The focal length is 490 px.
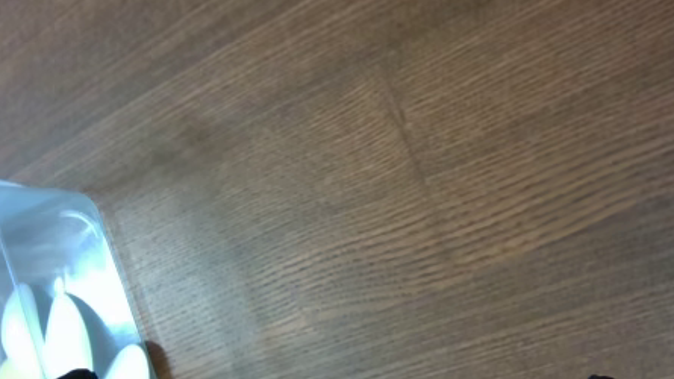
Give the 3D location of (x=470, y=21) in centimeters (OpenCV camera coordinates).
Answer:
(5.7, -7.1, 21.2)

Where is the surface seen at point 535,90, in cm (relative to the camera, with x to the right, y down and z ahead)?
(8.2, -4.1, 20.3)

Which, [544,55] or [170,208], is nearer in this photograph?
[544,55]

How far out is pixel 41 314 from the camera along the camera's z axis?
28.0cm

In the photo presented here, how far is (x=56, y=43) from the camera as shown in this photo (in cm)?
28.4

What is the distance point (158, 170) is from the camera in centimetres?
26.0

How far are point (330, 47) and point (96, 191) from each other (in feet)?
0.50

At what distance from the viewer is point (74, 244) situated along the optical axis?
27.5 centimetres

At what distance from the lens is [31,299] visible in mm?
282

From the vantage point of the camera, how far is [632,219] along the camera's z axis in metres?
0.19

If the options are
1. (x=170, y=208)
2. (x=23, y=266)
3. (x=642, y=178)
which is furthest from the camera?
(x=23, y=266)

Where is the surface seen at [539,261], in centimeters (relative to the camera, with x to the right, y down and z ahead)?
(8.4, 3.0, 20.0)

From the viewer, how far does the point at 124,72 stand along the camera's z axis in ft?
0.88

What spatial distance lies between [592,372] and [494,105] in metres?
0.12

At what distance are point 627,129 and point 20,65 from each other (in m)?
0.32

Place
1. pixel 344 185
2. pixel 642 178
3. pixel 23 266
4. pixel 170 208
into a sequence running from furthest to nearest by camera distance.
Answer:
1. pixel 23 266
2. pixel 170 208
3. pixel 344 185
4. pixel 642 178

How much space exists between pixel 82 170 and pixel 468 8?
0.717 ft

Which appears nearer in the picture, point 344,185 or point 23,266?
point 344,185

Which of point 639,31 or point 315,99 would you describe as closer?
point 639,31

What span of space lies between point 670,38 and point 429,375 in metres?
0.17

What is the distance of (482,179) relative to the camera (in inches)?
8.20

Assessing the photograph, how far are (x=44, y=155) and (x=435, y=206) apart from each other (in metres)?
0.23

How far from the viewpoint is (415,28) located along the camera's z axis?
0.22 m
